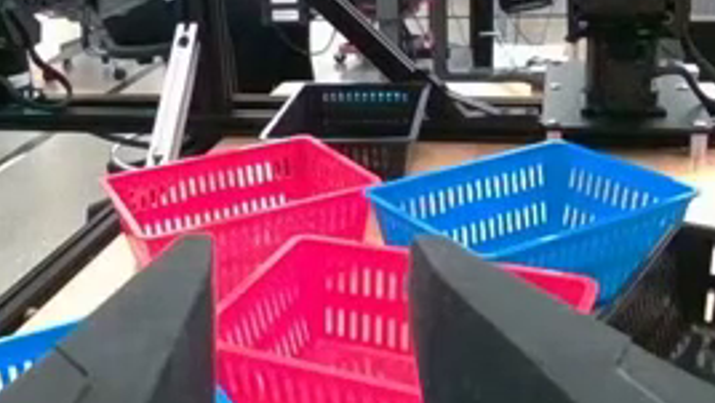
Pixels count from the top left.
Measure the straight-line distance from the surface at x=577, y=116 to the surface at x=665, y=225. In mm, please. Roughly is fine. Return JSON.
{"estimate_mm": 277}
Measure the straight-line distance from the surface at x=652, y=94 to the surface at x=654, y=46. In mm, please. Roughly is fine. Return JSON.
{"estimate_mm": 44}
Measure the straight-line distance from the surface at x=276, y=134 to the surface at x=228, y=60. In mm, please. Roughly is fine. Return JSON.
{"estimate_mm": 123}
